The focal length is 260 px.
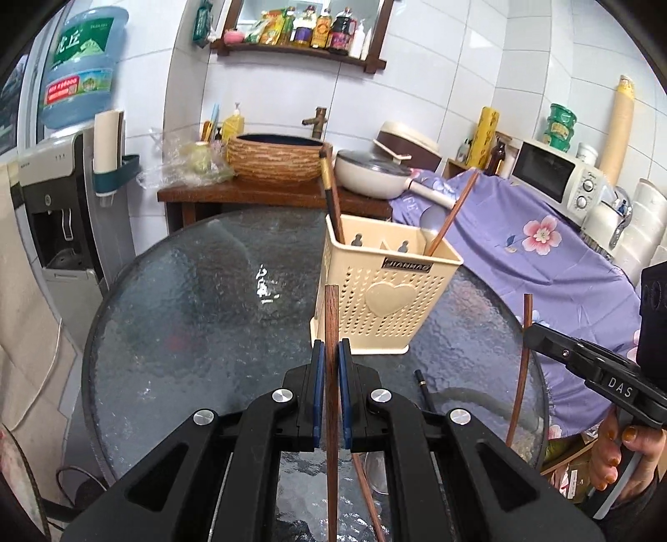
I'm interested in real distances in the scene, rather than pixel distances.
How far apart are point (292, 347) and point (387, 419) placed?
0.844ft

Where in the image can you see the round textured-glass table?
(187, 313)

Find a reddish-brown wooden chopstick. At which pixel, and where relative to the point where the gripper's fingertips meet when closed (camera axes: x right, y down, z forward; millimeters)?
(454, 212), offset (149, -119, 151)

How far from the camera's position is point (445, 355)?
1.143 feet

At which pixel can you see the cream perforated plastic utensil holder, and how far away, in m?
(385, 292), 0.258 m

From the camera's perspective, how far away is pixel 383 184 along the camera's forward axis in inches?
31.56

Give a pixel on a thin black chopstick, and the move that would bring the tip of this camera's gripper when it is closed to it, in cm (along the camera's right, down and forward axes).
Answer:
[425,394], offset (11.6, 10.8, 15.4)

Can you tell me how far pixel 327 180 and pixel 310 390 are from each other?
0.710 ft

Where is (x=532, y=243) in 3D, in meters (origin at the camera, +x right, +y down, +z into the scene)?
(0.715, -0.134, 0.704)

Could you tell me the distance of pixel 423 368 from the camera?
1.053 ft

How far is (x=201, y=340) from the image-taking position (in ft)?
0.94

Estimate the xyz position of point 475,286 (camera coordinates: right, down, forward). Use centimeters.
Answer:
(33.5, 1.3, 53.5)

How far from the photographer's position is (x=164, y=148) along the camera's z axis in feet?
2.01

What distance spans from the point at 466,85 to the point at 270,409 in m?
1.58

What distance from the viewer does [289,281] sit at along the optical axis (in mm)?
419

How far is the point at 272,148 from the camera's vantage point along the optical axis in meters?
0.68

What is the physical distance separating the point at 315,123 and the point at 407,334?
38.76 inches

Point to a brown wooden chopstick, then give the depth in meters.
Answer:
(332,334), 0.125 meters

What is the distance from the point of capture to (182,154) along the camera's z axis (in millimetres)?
654

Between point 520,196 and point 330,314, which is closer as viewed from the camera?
point 330,314

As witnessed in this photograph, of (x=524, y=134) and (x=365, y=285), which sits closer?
(x=365, y=285)
